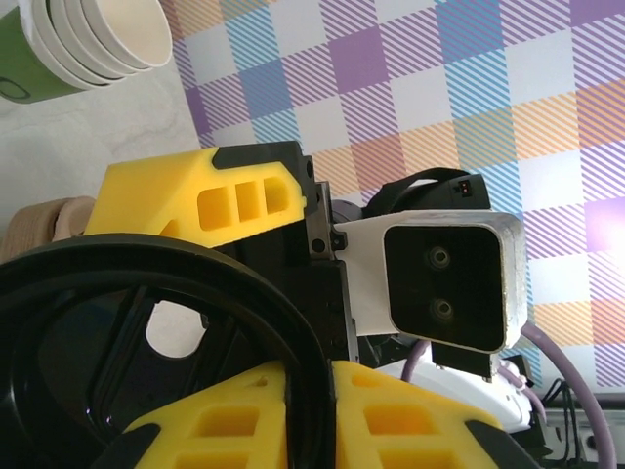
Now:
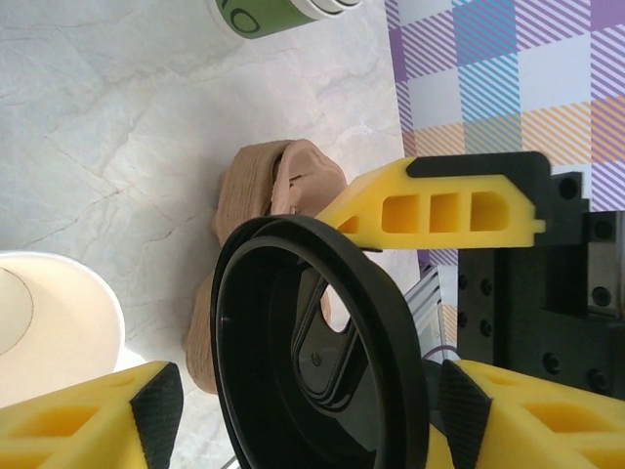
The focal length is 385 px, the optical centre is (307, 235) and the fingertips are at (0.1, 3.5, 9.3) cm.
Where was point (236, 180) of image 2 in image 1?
[14, 241]
